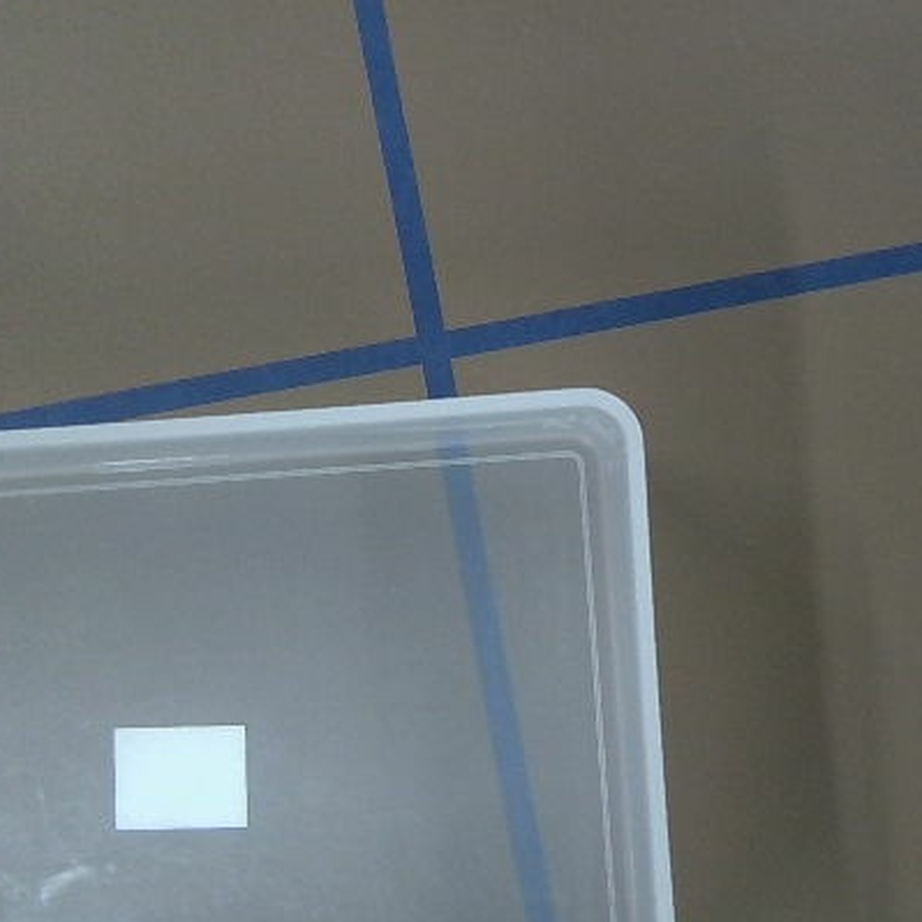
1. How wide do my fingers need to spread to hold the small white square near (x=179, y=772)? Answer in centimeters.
roughly 4.5 centimeters
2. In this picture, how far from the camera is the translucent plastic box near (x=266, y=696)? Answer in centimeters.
roughly 37.1 centimeters
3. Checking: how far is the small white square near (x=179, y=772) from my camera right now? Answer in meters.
roughly 0.370 meters
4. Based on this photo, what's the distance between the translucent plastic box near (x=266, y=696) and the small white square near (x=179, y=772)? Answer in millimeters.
roughly 40 millimeters
